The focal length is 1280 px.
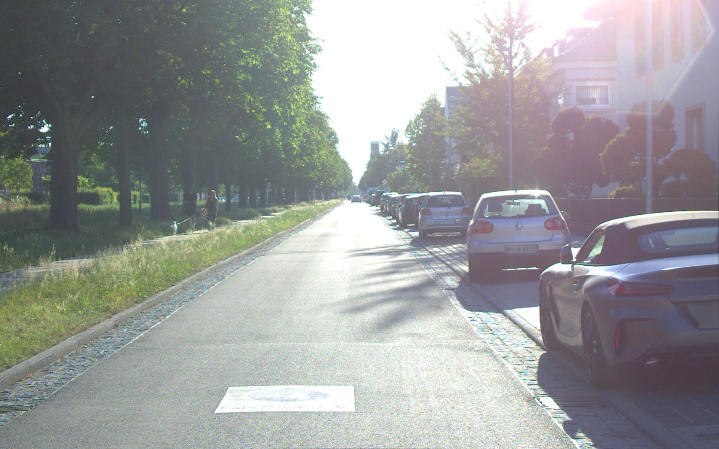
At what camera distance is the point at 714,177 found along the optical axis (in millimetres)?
31305

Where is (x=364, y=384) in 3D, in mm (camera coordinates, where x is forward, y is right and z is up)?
(10404, 57, -1325)

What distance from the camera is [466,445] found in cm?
794

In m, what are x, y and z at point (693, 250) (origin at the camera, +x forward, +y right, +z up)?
(9.90, 2.60, -0.24)

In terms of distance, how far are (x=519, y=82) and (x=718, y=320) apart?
48.4 metres

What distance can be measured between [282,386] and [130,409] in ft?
4.62

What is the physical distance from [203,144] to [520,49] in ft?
74.6

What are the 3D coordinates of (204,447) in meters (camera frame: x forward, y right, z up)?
(7.91, -0.94, -1.39)

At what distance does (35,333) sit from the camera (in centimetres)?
1382

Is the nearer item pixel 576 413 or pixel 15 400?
pixel 576 413

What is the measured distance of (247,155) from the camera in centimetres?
7881

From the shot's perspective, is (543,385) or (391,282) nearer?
(543,385)

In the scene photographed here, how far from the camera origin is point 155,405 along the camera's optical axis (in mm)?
9479

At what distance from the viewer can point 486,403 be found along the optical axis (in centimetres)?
964

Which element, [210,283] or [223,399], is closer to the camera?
[223,399]

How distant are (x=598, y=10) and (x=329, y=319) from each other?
32.1 metres

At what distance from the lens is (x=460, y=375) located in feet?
36.0

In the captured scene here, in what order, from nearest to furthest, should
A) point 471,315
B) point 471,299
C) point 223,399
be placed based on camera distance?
point 223,399 < point 471,315 < point 471,299

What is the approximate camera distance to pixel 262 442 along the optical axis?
809 centimetres

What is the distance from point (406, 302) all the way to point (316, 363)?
6582 mm

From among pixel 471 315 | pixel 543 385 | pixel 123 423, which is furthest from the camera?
pixel 471 315

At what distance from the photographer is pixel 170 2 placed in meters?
38.8

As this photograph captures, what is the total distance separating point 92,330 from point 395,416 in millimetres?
6324
